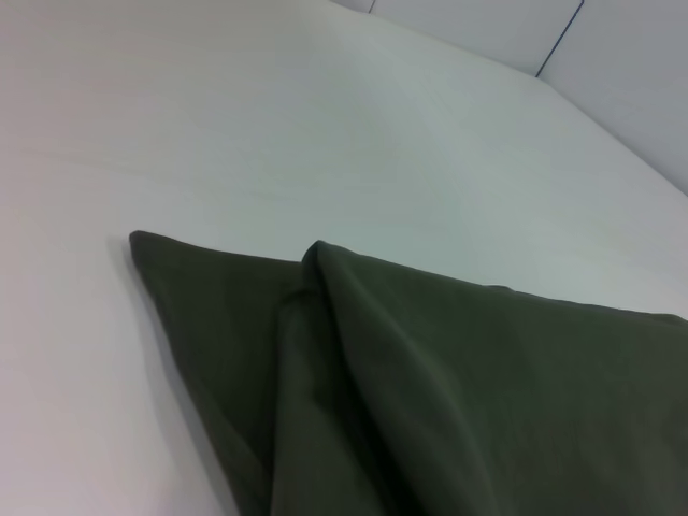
Estimate the camera's range to the spot at pixel [488, 204]. Measure in centimeters.
56.7 centimetres
How far from the camera would you say the spot at pixel [263, 285] is (centimeters)?
32.3 centimetres
Of the two, the spot at pixel [176, 361] and the spot at pixel [244, 159], which is closest to the camera?
the spot at pixel [176, 361]
As seen in the photo, which lies farther from the camera: the spot at pixel [204, 74] or the spot at pixel [232, 287]?
the spot at pixel [204, 74]
Estimate the true distance between the spot at pixel [232, 287] and the spot at pixel [263, 285]. Measure in centimeters.
1.7 centimetres
